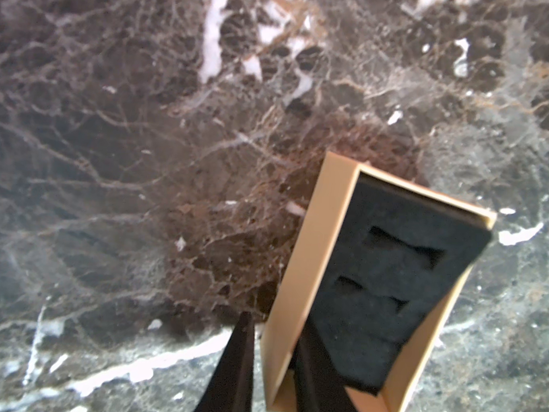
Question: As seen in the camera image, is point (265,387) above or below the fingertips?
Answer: below

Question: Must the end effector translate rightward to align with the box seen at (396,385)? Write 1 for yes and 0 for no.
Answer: 1

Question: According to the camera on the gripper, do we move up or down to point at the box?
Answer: down

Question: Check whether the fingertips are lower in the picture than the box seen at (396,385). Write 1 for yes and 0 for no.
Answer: 0

